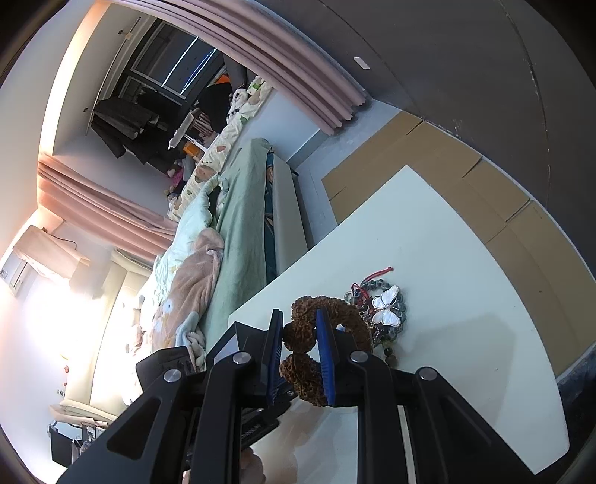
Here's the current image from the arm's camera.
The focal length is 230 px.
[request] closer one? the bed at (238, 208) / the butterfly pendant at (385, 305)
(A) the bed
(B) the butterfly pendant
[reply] (B)
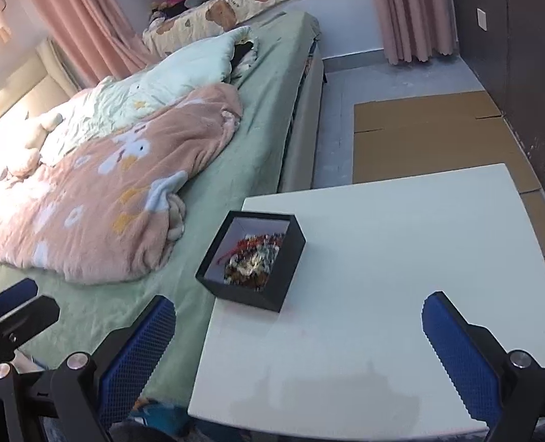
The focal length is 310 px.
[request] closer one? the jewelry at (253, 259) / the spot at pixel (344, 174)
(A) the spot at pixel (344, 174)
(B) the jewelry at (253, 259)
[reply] (B)
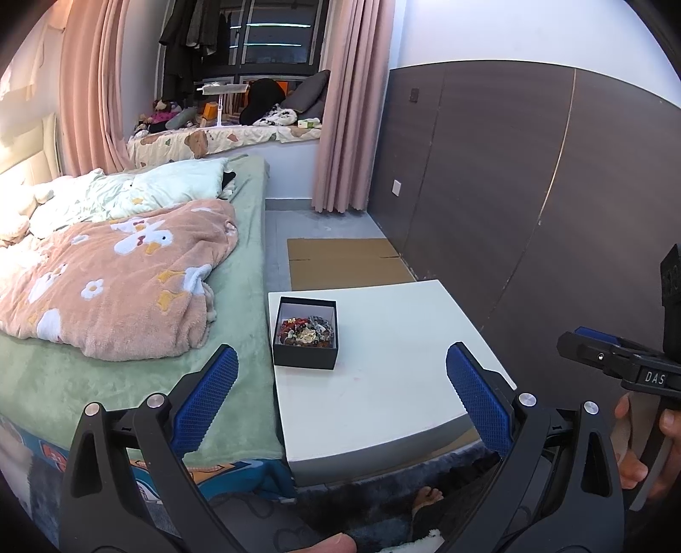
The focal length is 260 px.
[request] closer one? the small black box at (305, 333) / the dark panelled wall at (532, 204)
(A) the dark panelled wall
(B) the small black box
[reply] (B)
